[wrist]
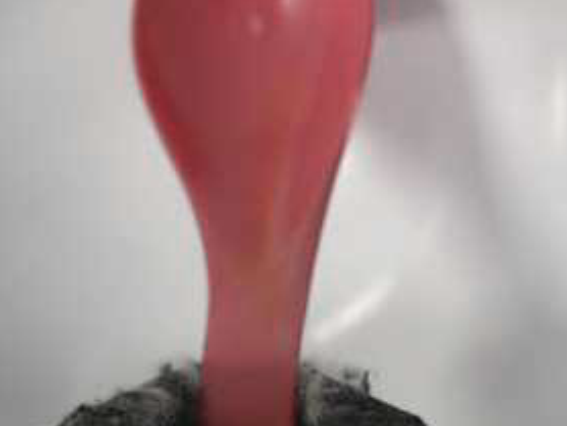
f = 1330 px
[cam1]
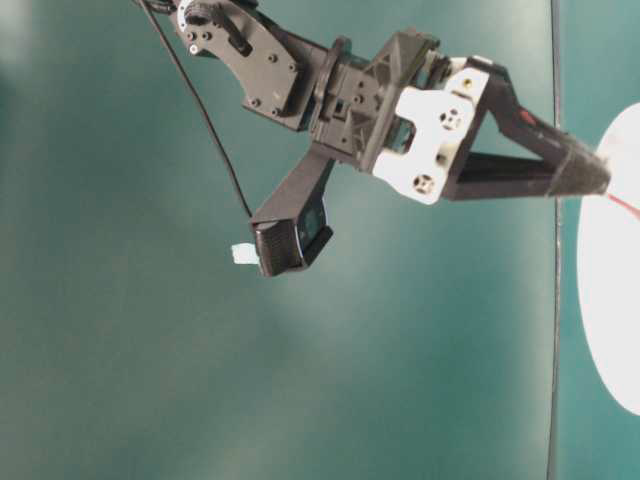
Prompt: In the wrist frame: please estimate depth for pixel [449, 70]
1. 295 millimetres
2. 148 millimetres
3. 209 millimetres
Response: 3

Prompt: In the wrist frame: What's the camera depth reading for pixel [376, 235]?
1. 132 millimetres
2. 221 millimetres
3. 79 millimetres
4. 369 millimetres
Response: 2

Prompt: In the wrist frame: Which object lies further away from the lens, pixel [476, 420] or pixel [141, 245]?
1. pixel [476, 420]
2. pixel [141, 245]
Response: 2

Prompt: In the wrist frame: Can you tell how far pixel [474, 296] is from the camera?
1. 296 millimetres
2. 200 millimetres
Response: 2

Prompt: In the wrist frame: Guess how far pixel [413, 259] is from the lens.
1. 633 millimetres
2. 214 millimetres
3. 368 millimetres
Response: 2

